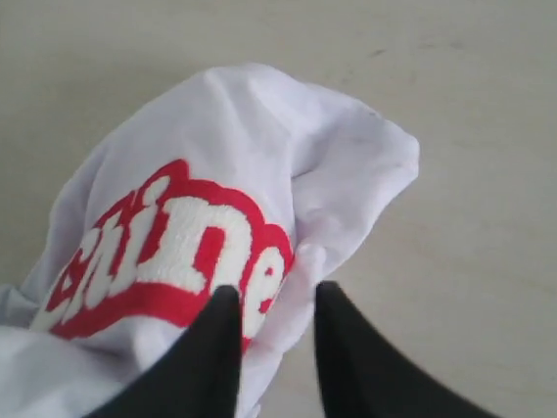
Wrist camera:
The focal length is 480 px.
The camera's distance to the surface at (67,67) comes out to 38.2 cm.
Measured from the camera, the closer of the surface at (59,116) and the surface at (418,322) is the surface at (418,322).
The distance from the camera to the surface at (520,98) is 28.1 cm.
